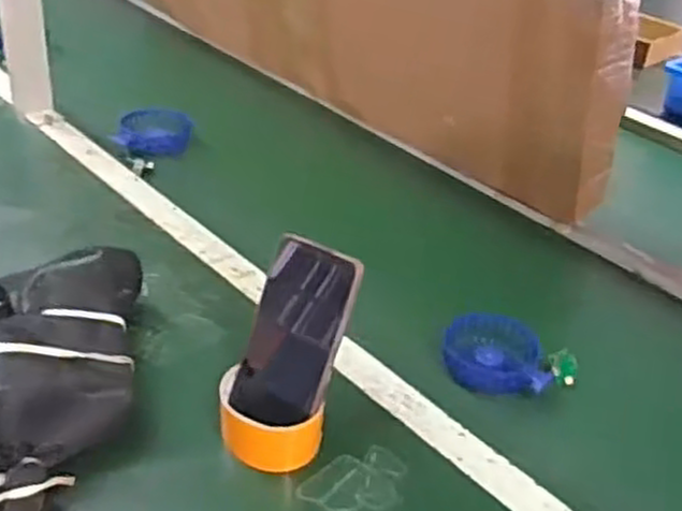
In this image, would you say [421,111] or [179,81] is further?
[179,81]

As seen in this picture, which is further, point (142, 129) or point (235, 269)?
point (142, 129)

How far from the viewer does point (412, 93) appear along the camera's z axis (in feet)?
3.53

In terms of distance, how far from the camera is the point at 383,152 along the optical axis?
135.9 centimetres

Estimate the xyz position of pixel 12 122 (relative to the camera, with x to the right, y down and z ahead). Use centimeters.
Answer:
(-42.7, -17.2, 108.0)

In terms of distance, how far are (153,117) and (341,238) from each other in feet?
1.38

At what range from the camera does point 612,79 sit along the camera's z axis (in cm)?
83.0

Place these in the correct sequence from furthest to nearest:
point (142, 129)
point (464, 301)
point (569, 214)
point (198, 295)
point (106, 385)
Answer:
point (464, 301) → point (142, 129) → point (569, 214) → point (198, 295) → point (106, 385)

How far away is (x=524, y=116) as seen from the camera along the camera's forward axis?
0.92 metres

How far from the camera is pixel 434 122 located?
1.08m

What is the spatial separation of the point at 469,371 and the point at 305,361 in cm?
16.8

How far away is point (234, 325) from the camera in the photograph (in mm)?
763

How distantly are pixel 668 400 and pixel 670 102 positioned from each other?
49.0 cm

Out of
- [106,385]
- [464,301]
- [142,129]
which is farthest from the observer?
[464,301]

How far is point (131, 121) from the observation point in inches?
42.26

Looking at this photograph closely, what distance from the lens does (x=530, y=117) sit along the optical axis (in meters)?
0.91

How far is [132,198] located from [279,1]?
402 mm

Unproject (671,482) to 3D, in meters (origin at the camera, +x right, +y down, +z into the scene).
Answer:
(0.432, 0.297, 1.053)

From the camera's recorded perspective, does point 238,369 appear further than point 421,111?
No

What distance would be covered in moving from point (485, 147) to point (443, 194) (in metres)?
0.30

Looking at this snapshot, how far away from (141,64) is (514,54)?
2.346 feet

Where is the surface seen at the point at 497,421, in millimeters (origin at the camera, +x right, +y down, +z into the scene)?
(237, 251, 1228)

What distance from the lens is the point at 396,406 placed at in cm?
69.3
